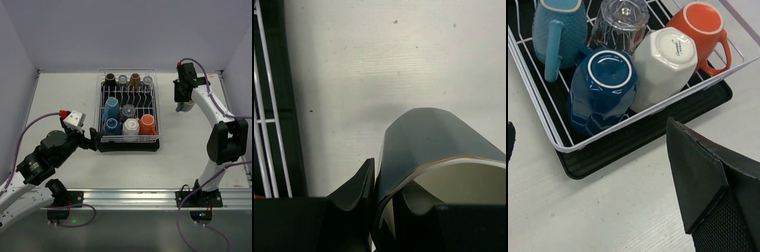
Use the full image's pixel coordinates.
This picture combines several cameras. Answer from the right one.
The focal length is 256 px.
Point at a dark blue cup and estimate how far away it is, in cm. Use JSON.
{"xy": [603, 88], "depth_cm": 25.9}
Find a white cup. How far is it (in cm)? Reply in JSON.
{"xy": [668, 66], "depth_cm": 28.6}
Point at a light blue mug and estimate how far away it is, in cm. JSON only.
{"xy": [559, 19], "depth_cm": 30.9}
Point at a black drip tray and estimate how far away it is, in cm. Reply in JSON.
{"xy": [606, 157], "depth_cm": 36.3}
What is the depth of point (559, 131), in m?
0.365
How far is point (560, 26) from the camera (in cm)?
31.2
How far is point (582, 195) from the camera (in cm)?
36.8
